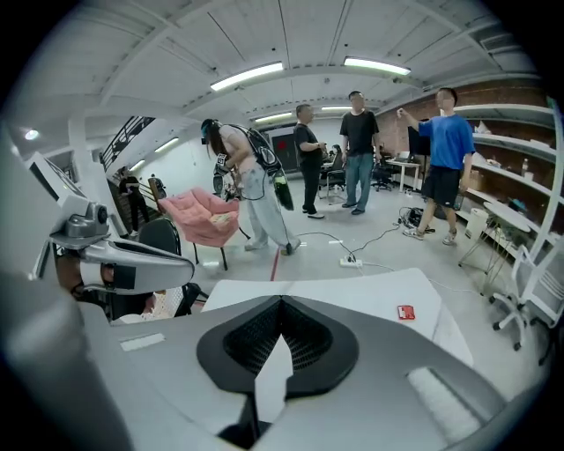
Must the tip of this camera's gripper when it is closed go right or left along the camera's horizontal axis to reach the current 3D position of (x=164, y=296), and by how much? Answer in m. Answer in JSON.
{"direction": "left", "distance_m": 0.515}

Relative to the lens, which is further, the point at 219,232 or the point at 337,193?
the point at 337,193

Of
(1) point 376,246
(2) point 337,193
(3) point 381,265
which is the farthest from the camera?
(2) point 337,193

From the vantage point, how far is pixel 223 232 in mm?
1296

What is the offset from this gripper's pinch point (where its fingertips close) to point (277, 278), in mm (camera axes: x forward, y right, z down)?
(1036, -35, 390)

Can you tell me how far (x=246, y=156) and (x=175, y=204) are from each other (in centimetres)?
96.9

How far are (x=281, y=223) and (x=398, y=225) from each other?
1.63m

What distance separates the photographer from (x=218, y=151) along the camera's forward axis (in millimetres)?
1070

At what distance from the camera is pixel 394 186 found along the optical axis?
3.14 meters

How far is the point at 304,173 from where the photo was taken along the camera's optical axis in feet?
5.80

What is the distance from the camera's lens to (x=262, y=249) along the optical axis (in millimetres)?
1567

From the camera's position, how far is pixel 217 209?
61.56 inches

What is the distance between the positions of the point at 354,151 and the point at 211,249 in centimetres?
248.1

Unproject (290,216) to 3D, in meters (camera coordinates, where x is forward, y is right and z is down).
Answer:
(2.292, 0.147, -0.222)

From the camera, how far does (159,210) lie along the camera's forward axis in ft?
11.41

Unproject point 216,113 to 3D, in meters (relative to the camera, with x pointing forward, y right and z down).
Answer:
(2.970, -1.944, -3.447)

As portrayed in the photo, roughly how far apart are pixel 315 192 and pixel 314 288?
1.65 meters

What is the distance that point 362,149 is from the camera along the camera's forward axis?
153.1 cm

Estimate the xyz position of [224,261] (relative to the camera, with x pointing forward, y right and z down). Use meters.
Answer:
(1.327, -0.610, 0.341)

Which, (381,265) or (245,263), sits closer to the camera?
(381,265)

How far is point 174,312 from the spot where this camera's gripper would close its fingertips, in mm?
712

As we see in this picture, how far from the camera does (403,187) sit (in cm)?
275.2

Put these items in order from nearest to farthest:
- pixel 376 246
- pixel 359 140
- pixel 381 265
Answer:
pixel 381 265, pixel 376 246, pixel 359 140

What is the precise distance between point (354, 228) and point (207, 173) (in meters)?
4.61

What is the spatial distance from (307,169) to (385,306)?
1731 millimetres

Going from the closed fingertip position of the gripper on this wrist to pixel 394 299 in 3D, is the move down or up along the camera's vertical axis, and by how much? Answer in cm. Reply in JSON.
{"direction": "down", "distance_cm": 21.6}

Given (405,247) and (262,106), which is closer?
(405,247)
